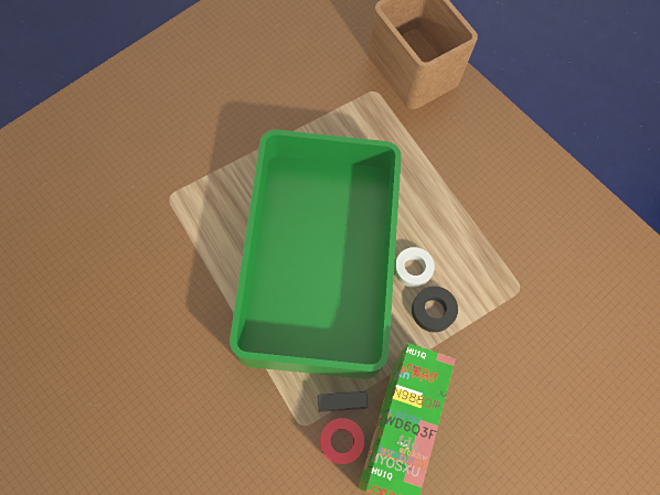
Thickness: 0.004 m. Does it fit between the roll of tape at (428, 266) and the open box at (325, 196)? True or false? true
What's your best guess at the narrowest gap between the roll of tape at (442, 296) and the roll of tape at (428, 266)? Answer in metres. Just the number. 0.008
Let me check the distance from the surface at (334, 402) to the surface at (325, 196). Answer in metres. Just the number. 0.316
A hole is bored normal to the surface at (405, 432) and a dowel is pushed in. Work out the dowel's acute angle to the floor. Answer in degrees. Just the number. 90
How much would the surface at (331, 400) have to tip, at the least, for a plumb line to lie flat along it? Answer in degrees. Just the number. 90
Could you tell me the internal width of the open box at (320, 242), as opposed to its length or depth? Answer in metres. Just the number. 0.192
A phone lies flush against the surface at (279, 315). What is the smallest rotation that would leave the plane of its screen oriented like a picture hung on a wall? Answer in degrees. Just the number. 90
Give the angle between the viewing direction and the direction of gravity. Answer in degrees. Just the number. 20
